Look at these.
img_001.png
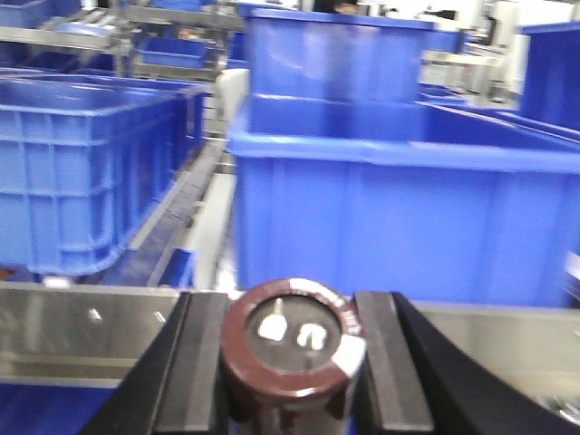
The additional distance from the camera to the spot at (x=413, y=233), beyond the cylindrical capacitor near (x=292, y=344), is 32.9 centimetres.
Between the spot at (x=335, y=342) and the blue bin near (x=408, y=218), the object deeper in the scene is the blue bin near (x=408, y=218).
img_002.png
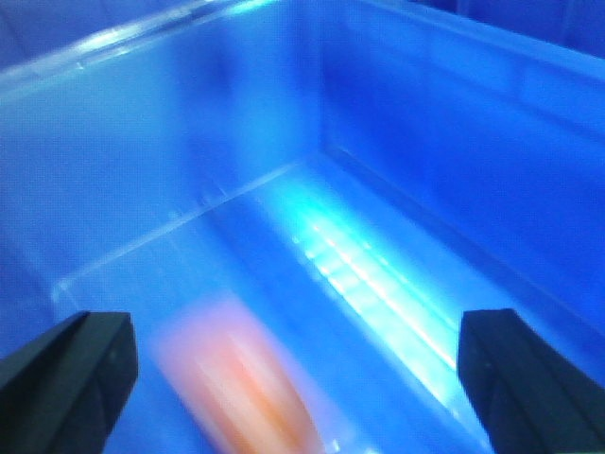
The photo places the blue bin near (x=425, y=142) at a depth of 35.4 centimetres.
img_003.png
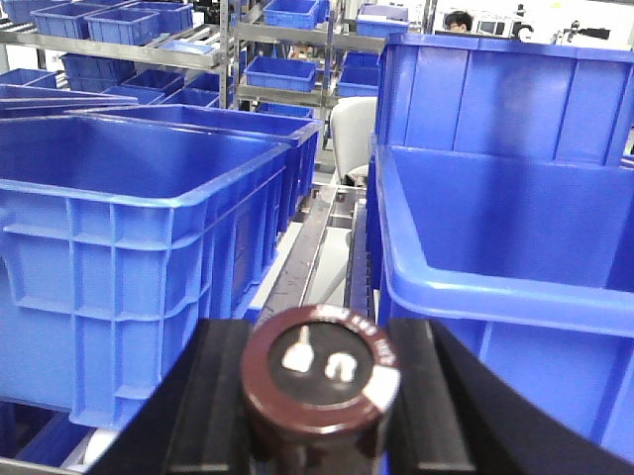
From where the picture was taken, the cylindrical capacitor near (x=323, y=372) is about 8.7 centimetres away.
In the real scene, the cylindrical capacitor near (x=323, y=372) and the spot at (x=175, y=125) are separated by 67.0 centimetres, point to point.
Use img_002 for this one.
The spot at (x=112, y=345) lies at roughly 10.8 centimetres from the camera.
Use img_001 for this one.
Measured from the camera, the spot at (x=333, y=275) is 43.0 centimetres away.
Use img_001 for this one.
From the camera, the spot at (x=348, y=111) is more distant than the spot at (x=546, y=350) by 43.5 centimetres.
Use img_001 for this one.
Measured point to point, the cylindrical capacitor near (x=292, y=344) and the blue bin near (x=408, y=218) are 34.2 centimetres apart.
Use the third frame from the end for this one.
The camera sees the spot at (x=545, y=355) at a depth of 43.7 centimetres.
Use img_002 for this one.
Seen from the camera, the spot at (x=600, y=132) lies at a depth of 23.3 centimetres.
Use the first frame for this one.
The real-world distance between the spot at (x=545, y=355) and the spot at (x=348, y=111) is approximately 55.8 centimetres.
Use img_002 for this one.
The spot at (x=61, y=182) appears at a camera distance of 34.8 centimetres.
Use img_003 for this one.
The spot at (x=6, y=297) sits 32.3 centimetres from the camera.
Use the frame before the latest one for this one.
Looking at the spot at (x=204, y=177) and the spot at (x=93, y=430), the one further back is the spot at (x=204, y=177).
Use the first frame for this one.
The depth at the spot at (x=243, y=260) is 42.8 centimetres.
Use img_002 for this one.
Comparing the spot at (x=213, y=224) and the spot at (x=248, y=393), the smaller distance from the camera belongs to the spot at (x=248, y=393).
